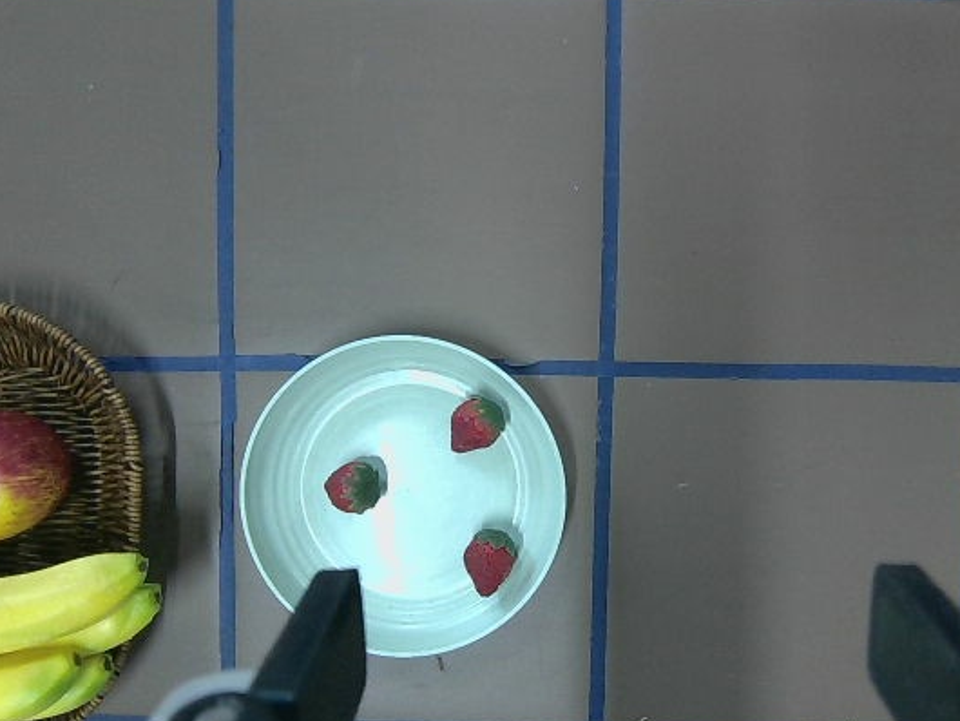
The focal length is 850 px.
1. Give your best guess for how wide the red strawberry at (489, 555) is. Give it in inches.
Best guess: 1.2in.
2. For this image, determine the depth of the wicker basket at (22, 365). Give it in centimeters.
Approximately 51.8cm.
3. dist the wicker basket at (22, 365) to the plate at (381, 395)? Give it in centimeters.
About 22.0cm apart.
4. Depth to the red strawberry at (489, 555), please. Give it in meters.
Roughly 0.509m.
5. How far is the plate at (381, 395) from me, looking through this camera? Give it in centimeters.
That's 52.8cm.
